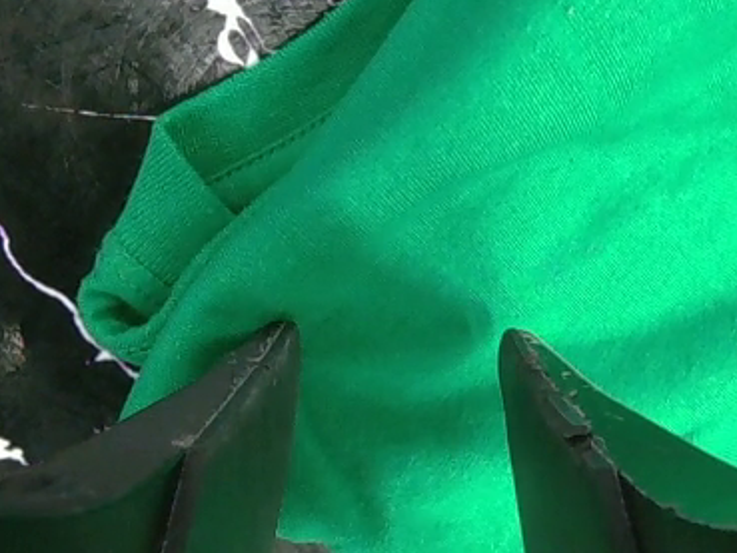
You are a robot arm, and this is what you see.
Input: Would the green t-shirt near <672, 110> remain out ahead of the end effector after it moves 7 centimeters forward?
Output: nope
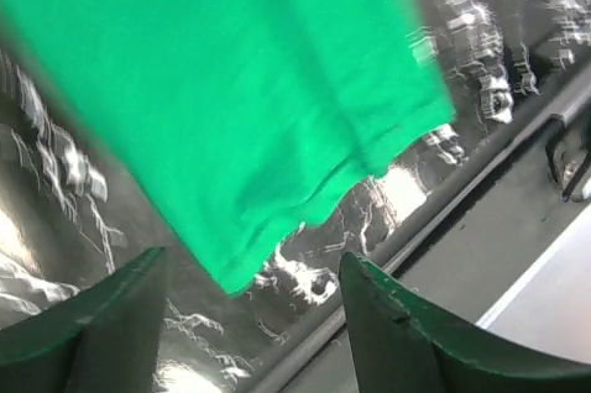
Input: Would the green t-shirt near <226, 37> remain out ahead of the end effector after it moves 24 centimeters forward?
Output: nope
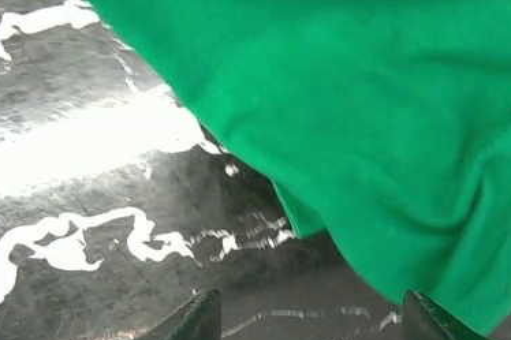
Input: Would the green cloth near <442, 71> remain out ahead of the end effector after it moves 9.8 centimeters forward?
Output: nope
